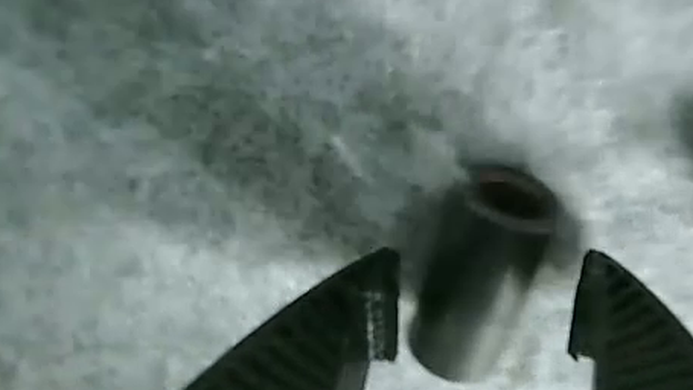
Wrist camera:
Tell me the distance from the viewpoint to the dark sleeve.
A. 11.4 cm
B. 5.3 cm
=> A. 11.4 cm
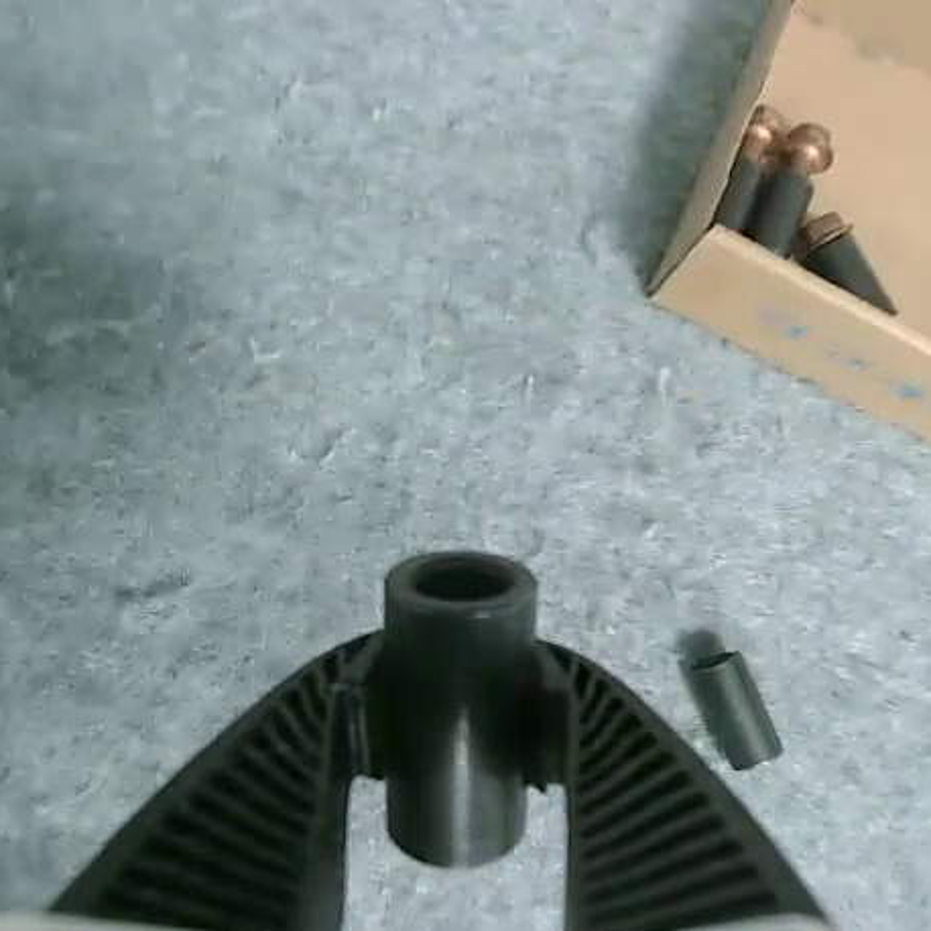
Tell me the distance from the viewpoint to the spare sleeve at (726,704).
A. 28.8 cm
B. 46.1 cm
C. 18.0 cm
=> A. 28.8 cm
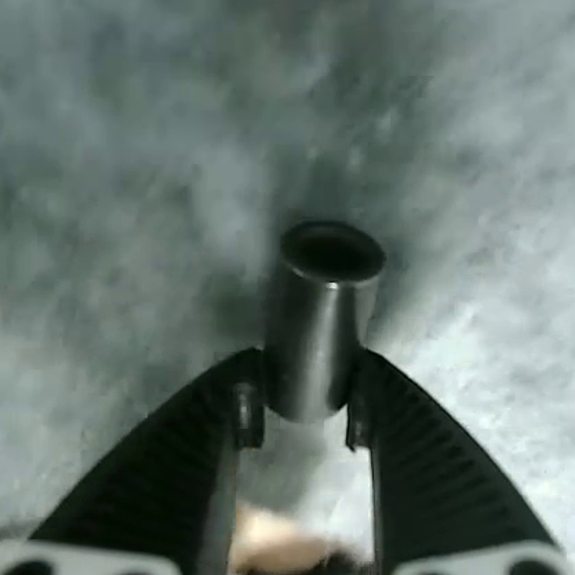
Tell me the distance from the viewpoint to the dark metal sleeve.
A. 4.5 cm
B. 9.8 cm
C. 14.5 cm
D. 6.6 cm
=> B. 9.8 cm
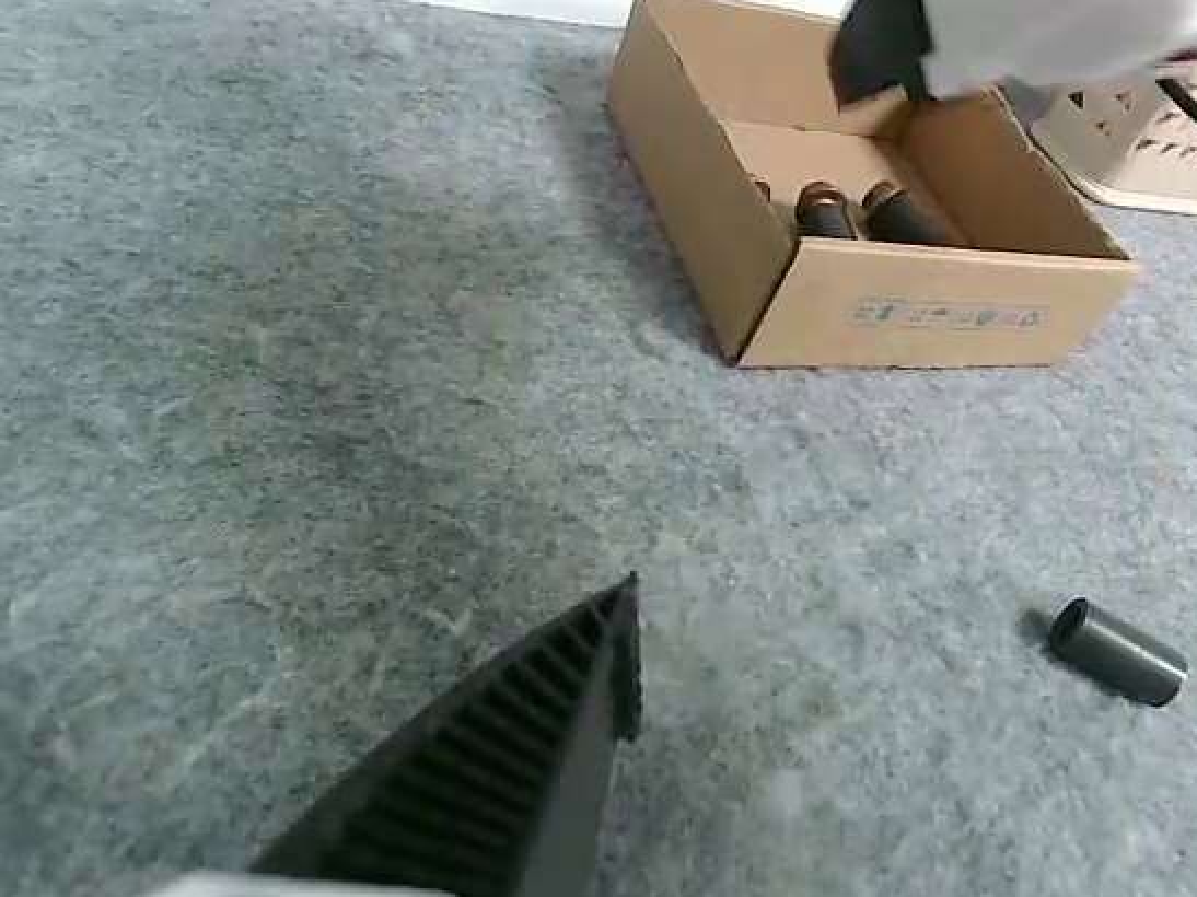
Tell me the distance from the viewpoint to the loose sleeve.
A. 49.3 cm
B. 27.9 cm
=> B. 27.9 cm
